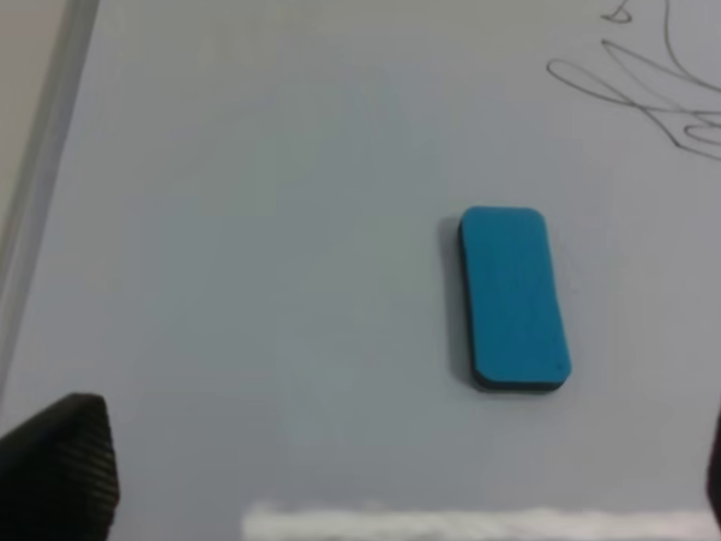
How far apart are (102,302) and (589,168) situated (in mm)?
318

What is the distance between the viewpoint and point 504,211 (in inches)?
17.46

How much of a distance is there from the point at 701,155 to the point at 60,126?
1.390ft

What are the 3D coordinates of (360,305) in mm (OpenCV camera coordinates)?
(0, 20, 417)

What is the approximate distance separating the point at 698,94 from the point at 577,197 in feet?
0.490

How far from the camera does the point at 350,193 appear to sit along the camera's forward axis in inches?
17.91

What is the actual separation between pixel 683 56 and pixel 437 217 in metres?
0.257

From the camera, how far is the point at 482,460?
1.235 feet

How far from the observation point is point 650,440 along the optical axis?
39.2 centimetres

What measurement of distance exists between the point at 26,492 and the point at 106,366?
296 millimetres

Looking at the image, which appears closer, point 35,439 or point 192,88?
point 35,439

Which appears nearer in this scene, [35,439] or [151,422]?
[35,439]

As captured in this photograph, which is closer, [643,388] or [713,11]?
[643,388]

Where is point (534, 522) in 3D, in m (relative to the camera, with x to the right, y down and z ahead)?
(0.086, 0.124, 0.360)

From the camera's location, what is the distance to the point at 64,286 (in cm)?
40.0

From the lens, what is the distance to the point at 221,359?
38.9 centimetres

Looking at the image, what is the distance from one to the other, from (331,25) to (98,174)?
0.658 feet

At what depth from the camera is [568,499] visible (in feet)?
1.215

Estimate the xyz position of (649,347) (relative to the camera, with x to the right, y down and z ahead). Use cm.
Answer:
(16.7, 4.4, 42.3)

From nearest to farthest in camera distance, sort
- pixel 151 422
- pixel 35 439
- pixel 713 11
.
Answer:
pixel 35 439 < pixel 151 422 < pixel 713 11

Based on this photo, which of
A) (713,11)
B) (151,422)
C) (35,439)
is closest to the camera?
(35,439)

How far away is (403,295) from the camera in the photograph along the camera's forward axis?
1.388 ft

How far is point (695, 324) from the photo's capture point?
1.421 ft
